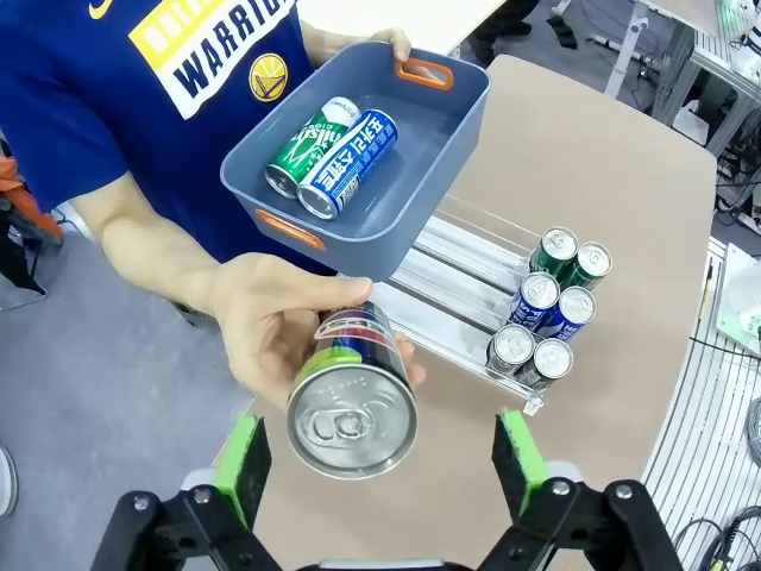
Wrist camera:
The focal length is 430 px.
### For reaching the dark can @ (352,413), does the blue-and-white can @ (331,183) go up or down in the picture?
down

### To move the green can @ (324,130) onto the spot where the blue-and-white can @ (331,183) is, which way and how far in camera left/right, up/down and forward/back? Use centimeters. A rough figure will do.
right 1, down 7 and back 3

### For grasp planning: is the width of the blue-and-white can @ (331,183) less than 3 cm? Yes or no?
no

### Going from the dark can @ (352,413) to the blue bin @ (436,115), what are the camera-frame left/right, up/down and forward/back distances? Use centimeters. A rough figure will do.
right 8, up 28 and forward 34

